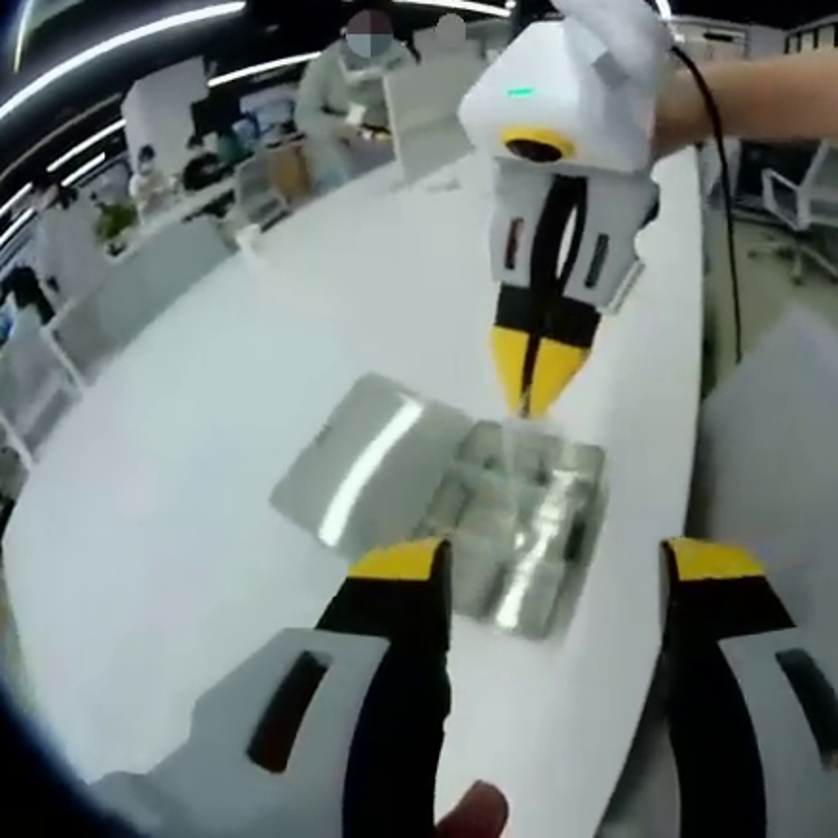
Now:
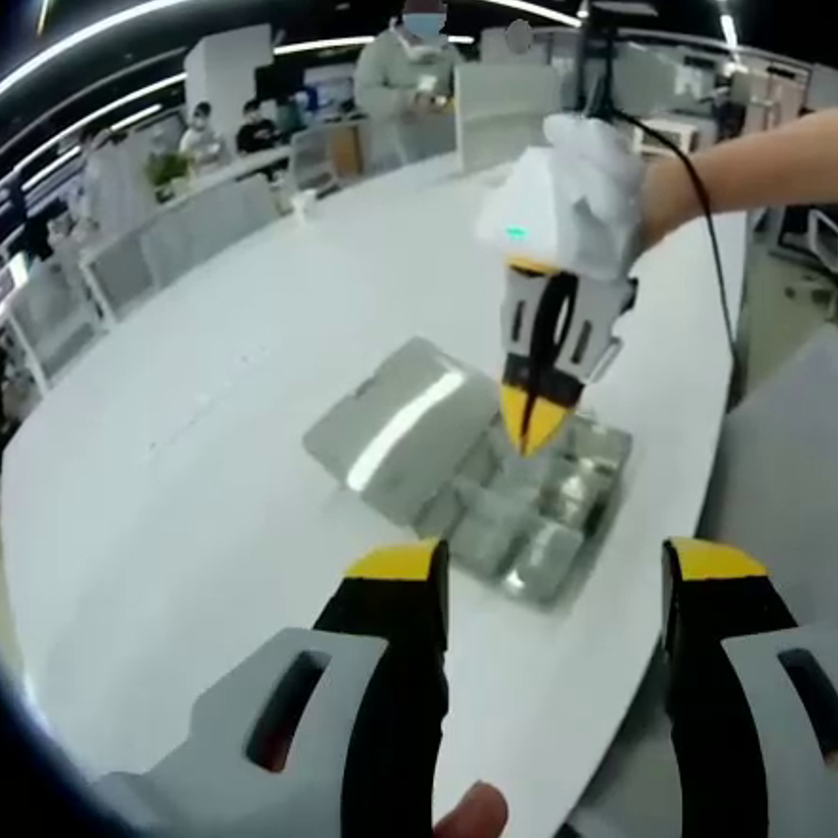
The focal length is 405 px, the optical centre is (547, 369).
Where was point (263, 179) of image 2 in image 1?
[209, 218]
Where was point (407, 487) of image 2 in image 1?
[380, 534]
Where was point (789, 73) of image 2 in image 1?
[726, 36]
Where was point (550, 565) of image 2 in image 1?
[536, 595]
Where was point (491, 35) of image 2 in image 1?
[422, 36]
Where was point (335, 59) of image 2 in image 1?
[270, 82]
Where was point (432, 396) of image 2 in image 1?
[393, 433]
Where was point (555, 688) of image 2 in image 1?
[562, 714]
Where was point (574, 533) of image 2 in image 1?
[556, 560]
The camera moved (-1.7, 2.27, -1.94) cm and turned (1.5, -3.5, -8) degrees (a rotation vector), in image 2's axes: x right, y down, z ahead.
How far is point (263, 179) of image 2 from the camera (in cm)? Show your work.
In image 1: (209, 218)
Lens distortion: too large to triangulate
Estimated depth ≈ 86.7 cm
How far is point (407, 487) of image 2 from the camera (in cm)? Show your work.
In image 1: (380, 534)
Lens distortion: too large to triangulate
Estimated depth ≈ 29.6 cm
